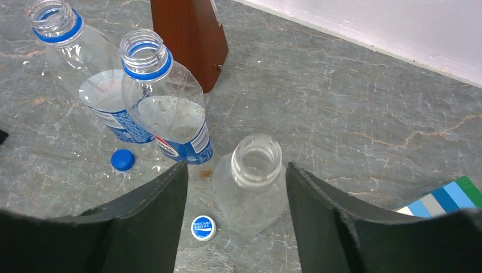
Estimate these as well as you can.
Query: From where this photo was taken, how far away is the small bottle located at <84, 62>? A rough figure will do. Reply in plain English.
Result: The depth of the small bottle located at <84, 62> is 0.19 m.
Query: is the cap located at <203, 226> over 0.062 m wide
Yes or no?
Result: no
